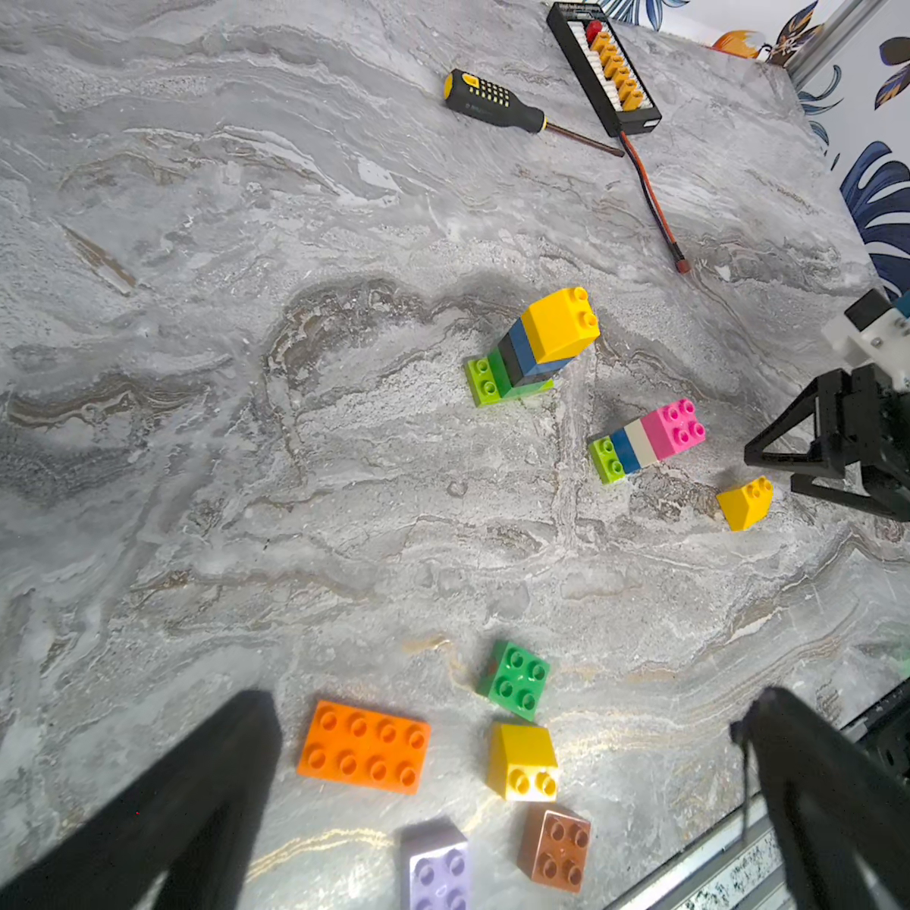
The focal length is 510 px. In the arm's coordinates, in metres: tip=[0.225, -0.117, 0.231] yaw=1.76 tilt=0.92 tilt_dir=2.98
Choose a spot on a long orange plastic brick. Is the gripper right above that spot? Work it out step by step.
Long orange plastic brick: pixel (363, 747)
Going straight down, the gripper lands at: (351, 669)
Gap right in the picture ≈ 0.009 m
Gap up in the picture ≈ -0.035 m
Picture right, in the arm's axes = (cos(yaw), sin(yaw)) = (cos(1.76), sin(1.76)) = (-0.188, 0.982)
Picture up, in the arm's axes = (-sin(yaw), cos(yaw)) = (-0.982, -0.188)
Move = gap right × picture right + gap up × picture up = 0.009 × (-0.188, 0.982) + (-0.035) × (-0.982, -0.188) = (0.033, 0.015) m
Target = tip + move = (0.225, -0.117) + (0.033, 0.015) = (0.258, -0.102) m
Distance to move = √(0.033² + 0.015²) = 0.036 m
Lined up (within 0.02 m)? 0.036 ≥ 0.02, so no
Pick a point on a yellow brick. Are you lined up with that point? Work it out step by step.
Yellow brick: pixel (560, 320)
Going straight down, the gripper lands at: (351, 669)
Gap right in the picture ≈ 0.086 m
Gap up in the picture ≈ 0.179 m
Picture right, in the arm's axes = (cos(yaw), sin(yaw)) = (cos(1.76), sin(1.76)) = (-0.188, 0.982)
Picture up, in the arm's axes = (-sin(yaw), cos(yaw)) = (-0.982, -0.188)
Move = gap right × picture right + gap up × picture up = 0.086 × (-0.188, 0.982) + 0.179 × (-0.982, -0.188) = (-0.192, 0.051) m
Target = tip + move = (0.225, -0.117) + (-0.192, 0.051) = (0.033, -0.066) m
Distance to move = √((-0.192)² + 0.051²) = 0.199 m
Lined up (within 0.02 m)? 0.199 ≥ 0.02, so no
